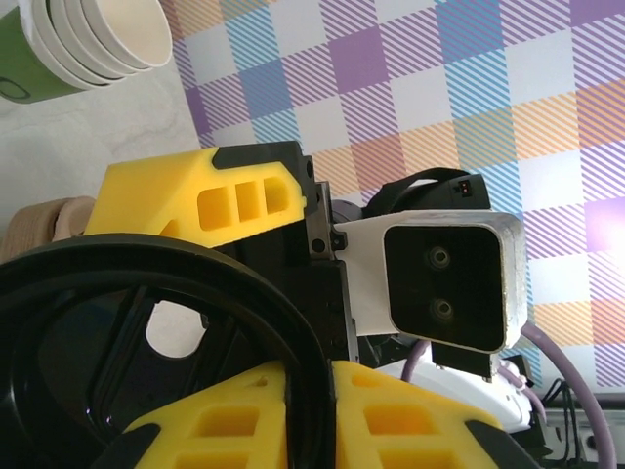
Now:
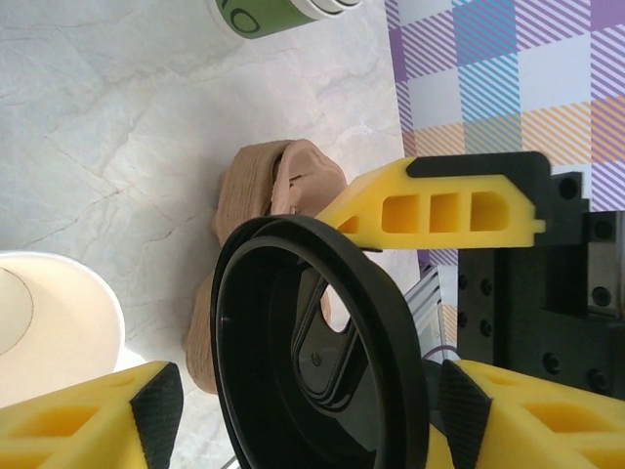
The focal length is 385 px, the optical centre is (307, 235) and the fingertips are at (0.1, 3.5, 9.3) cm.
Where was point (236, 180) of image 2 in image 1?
[14, 241]
